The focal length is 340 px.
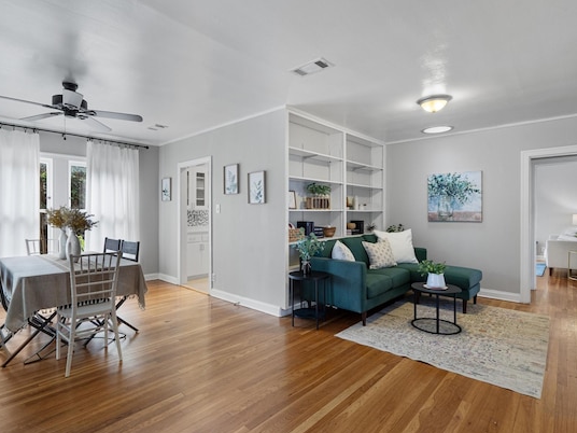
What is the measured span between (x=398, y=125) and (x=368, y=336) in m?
3.09

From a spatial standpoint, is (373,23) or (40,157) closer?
(373,23)

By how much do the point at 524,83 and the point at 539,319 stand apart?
2713 mm

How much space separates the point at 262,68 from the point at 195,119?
2.02 metres

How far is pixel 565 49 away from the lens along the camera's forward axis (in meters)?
2.67

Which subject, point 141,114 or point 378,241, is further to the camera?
point 378,241

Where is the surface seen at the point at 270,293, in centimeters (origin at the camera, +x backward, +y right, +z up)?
(-435, -23, -99)

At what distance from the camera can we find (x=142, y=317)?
4.14 m

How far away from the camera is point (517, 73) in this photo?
314 cm

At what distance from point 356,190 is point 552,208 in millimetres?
6477

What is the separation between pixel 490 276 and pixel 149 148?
243 inches

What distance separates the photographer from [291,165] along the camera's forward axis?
184 inches

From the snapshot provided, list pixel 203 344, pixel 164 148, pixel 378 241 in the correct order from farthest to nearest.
pixel 164 148, pixel 378 241, pixel 203 344

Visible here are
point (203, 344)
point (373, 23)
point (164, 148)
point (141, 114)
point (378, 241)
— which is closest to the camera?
point (373, 23)

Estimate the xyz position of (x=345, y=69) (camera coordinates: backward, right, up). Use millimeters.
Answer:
(-3044, 510, 1330)

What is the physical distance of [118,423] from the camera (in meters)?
2.08

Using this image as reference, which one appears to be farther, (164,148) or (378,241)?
(164,148)

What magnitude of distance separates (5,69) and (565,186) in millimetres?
11226

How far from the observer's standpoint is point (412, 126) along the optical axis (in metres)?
5.08

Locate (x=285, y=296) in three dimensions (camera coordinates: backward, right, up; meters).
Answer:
(-4.19, -0.04, -0.99)

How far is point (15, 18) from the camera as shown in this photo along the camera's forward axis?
2.18 m

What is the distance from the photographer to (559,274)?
6.92 m

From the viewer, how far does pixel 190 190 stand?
6.20m
